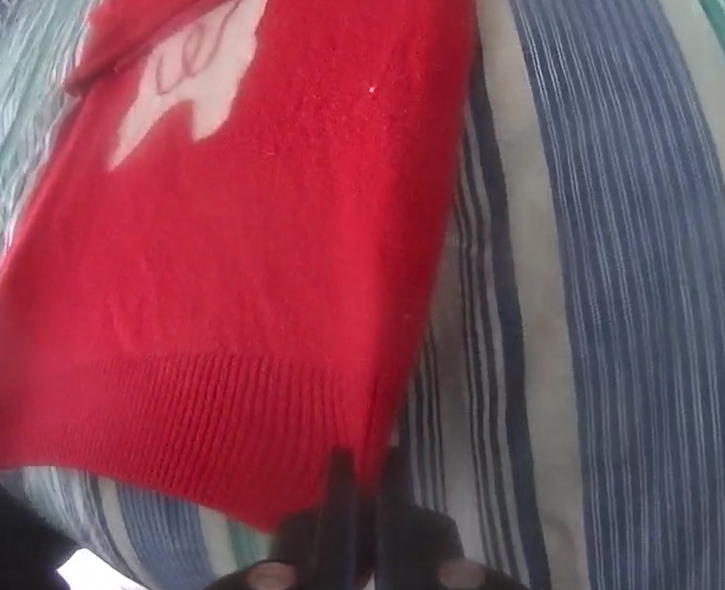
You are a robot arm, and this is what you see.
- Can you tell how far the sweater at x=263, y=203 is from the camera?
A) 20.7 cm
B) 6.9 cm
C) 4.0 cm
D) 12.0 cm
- A)
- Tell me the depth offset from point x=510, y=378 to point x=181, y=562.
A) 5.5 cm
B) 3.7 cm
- A)
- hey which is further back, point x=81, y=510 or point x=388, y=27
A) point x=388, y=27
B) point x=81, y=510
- B)
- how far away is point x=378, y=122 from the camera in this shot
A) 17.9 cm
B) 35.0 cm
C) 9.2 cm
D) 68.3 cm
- A)
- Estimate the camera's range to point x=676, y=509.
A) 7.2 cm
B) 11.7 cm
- B)
